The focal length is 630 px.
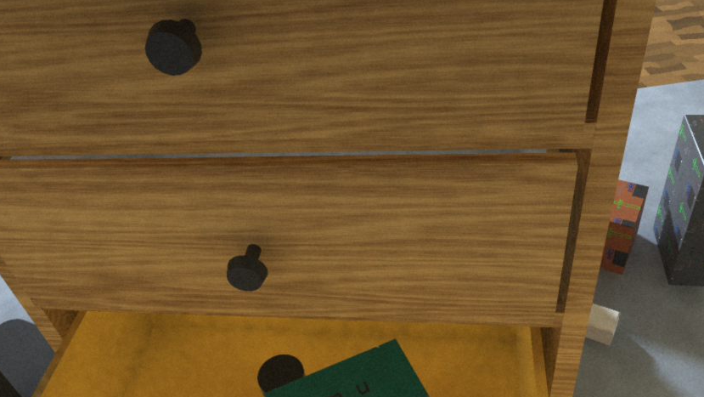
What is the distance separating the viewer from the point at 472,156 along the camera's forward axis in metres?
0.374

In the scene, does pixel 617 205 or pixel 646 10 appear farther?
pixel 617 205

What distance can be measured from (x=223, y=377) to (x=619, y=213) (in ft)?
1.478

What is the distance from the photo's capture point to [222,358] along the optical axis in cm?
66.5

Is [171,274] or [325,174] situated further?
[171,274]

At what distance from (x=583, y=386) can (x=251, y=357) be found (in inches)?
13.08

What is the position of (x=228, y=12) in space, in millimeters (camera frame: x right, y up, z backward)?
(-63, 95, -322)

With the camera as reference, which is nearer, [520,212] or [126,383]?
[520,212]

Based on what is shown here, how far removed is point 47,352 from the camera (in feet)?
2.329

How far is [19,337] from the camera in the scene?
73.1cm

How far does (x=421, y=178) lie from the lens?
1.243 ft

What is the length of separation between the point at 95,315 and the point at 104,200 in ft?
0.694

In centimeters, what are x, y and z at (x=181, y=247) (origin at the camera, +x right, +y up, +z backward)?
(-12.1, -3.5, -44.9)

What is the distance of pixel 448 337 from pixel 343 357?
0.360 ft

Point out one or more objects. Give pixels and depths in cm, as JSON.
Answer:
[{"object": "block", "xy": [602, 324], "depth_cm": 64.2}, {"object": "box", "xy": [692, 202], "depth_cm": 62.5}]

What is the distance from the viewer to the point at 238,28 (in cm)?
32.7

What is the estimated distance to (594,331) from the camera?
0.646 m

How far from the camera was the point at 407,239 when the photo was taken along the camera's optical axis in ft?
1.362
